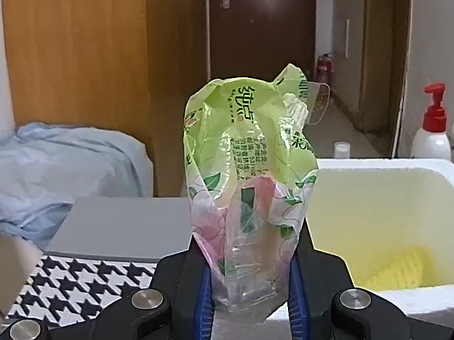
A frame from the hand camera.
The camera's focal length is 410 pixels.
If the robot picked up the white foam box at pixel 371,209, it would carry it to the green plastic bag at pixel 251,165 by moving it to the left in the frame.
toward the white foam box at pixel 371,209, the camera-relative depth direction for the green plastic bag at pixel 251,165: farther
